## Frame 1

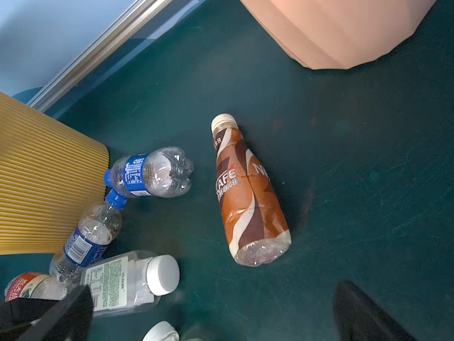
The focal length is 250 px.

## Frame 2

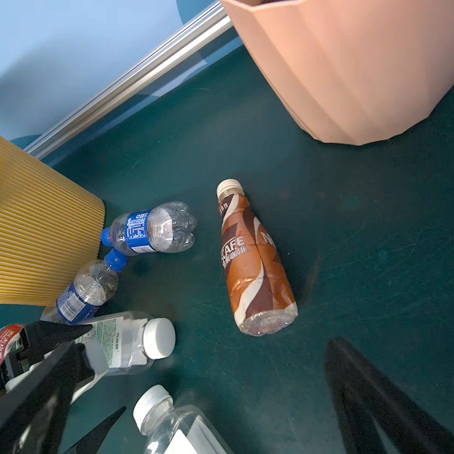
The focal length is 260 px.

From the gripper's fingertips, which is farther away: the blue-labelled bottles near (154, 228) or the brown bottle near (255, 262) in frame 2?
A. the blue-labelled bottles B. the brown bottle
A.

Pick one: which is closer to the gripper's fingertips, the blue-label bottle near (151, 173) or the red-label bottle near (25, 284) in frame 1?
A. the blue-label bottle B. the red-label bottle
A.

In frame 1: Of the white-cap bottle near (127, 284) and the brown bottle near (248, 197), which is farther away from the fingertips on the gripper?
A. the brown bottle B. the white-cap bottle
B.

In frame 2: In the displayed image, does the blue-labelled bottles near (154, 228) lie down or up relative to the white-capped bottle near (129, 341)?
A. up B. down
A.

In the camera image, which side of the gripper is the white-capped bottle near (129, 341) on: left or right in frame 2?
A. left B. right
A.

